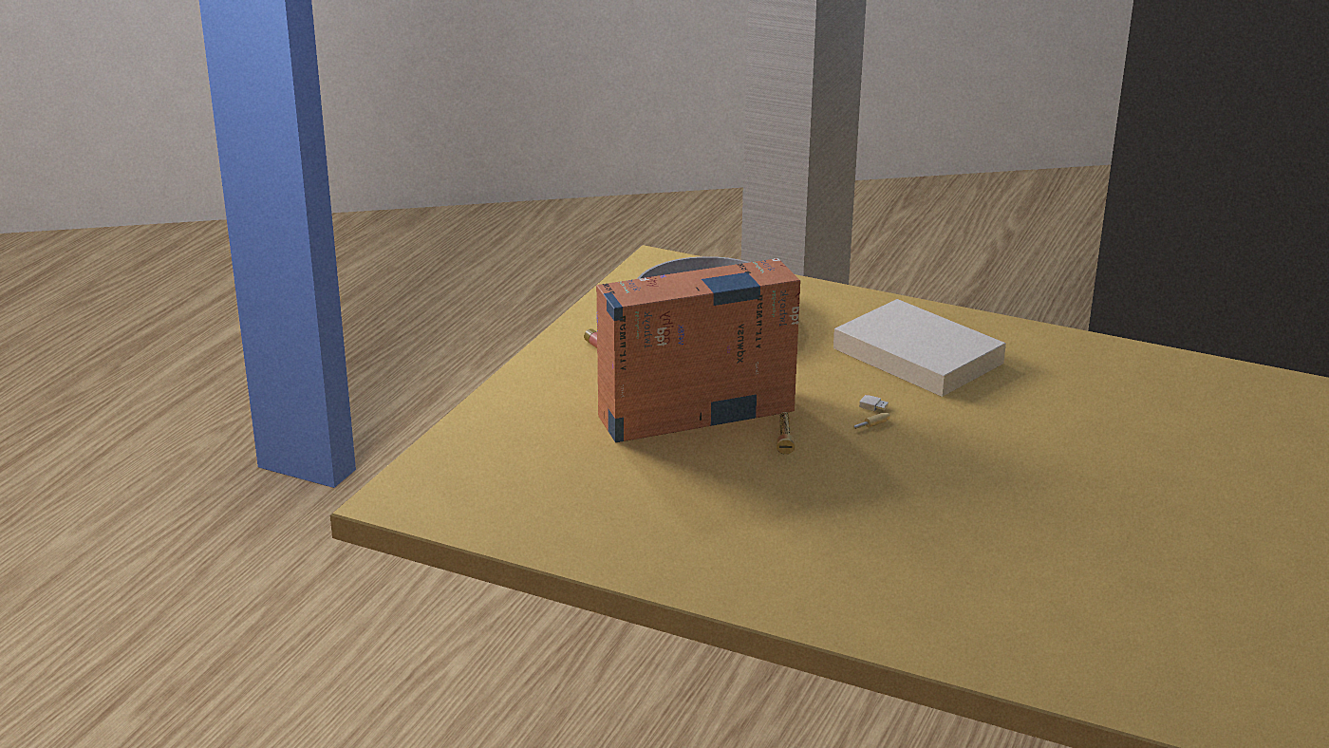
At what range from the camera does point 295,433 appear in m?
3.333

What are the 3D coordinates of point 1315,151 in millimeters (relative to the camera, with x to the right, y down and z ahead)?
(1102, -377, 2899)

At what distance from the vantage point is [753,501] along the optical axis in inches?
65.66

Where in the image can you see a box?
(919, 346)

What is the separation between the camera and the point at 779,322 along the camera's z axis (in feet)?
5.792

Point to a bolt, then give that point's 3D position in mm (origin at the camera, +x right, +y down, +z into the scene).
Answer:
[785, 437], at (123, 64, 1740)

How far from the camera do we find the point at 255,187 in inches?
122.12

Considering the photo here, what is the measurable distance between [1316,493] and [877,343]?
485mm

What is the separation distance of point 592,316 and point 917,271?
236.0cm

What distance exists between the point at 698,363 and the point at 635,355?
0.232ft

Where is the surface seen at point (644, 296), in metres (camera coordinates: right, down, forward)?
(-0.020, -0.077, 1.714)

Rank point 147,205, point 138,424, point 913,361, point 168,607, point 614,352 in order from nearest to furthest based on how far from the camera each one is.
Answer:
point 614,352, point 913,361, point 168,607, point 138,424, point 147,205

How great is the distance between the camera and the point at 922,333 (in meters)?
1.928

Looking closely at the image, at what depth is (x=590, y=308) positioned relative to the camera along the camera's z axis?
6.693ft

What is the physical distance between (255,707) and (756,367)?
1363 mm

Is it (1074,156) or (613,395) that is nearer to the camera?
(613,395)

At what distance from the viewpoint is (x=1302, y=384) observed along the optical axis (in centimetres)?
188.3

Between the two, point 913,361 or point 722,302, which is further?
point 913,361

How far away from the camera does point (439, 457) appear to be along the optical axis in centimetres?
173.9
